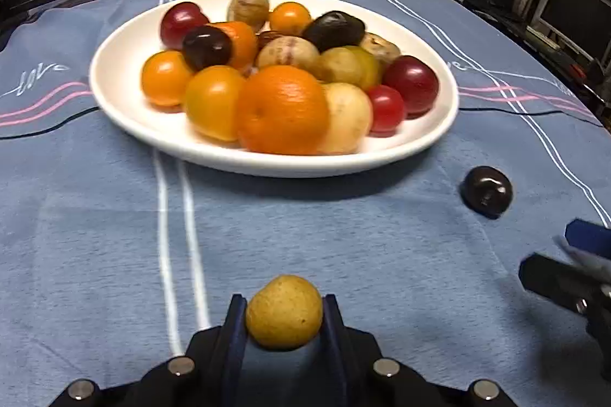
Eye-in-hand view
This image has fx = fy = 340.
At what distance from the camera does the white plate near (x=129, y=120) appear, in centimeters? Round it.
14 cm.
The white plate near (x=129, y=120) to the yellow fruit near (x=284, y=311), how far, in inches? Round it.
4 in.
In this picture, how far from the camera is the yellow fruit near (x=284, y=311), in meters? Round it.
0.11 m.
